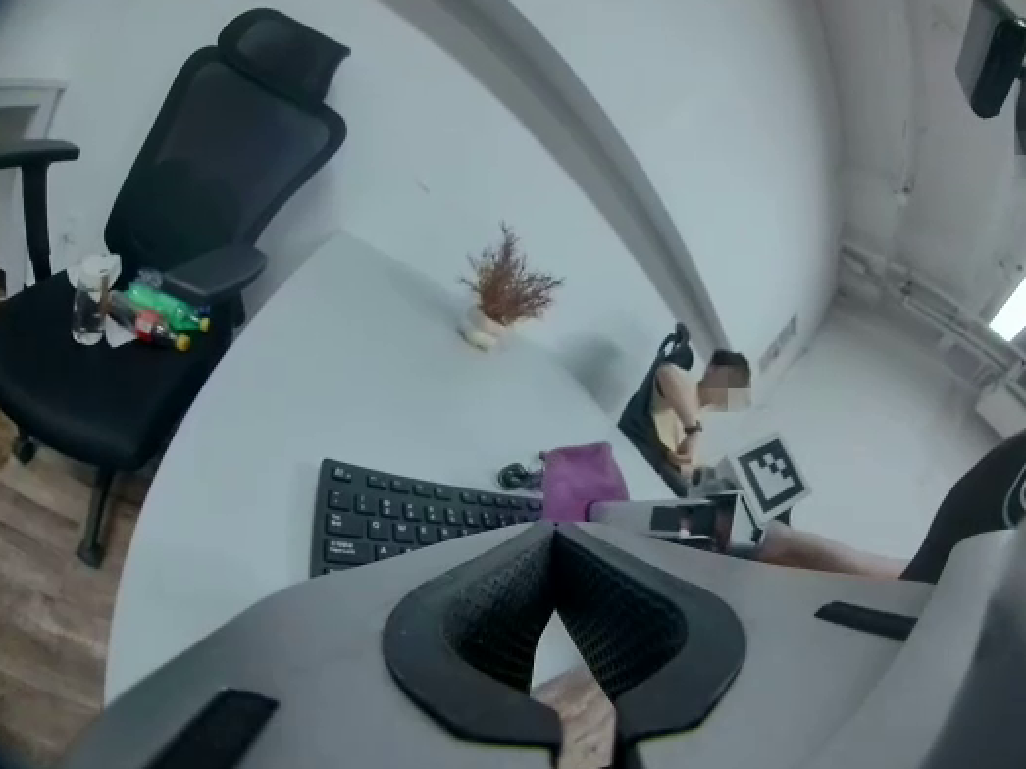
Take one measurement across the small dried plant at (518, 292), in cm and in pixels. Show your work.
True size ≈ 20.9 cm
Opposite edges: (481, 255), (541, 314)
Size in the image = √((541 - 481)² + (314 - 255)²) = 84 px
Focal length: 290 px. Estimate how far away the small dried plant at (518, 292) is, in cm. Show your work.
Depth = focal length × true size / size in the image = 290 × 20.9 / 84 = 72.2 cm
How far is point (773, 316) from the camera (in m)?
1.891
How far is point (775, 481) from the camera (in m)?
0.206
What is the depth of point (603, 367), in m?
1.532
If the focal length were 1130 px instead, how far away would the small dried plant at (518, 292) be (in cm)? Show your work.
Depth = focal length × true size / size in the image = 1130 × 20.9 / 84 = 281.2 cm
